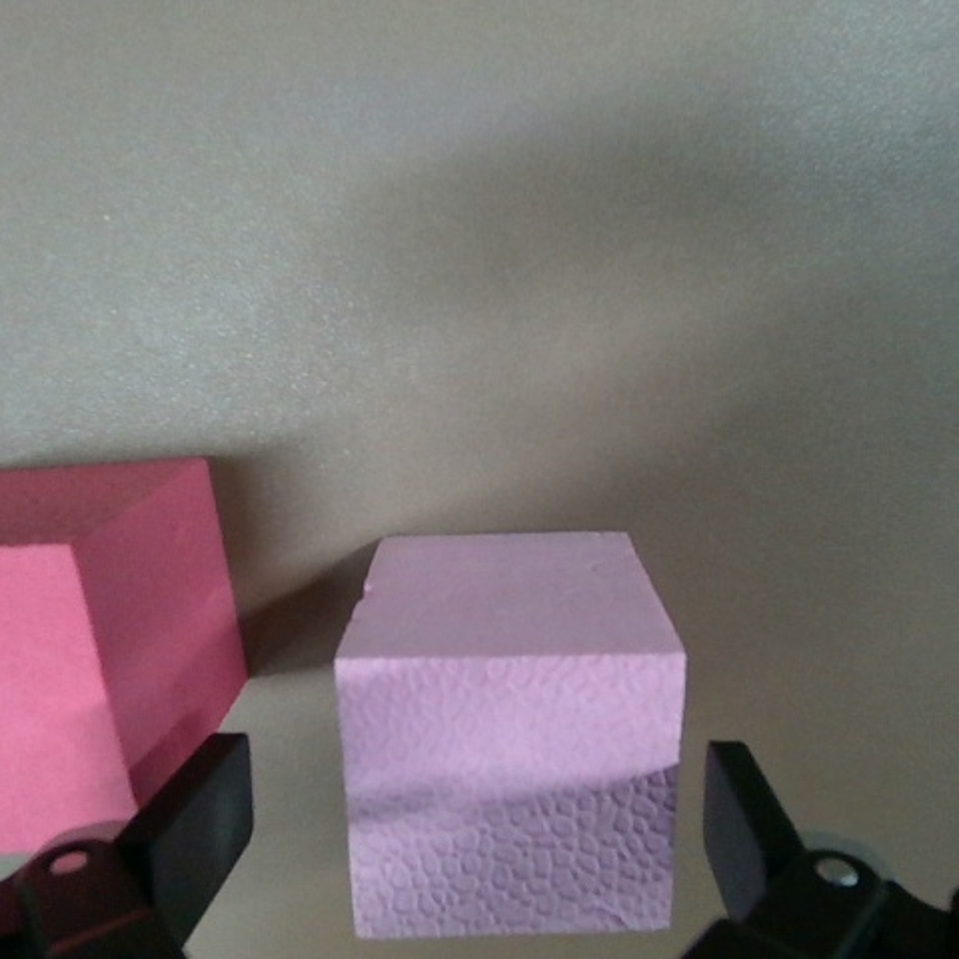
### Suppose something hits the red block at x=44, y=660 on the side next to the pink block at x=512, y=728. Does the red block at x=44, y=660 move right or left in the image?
left

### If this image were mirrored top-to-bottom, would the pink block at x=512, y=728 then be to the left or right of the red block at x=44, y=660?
right

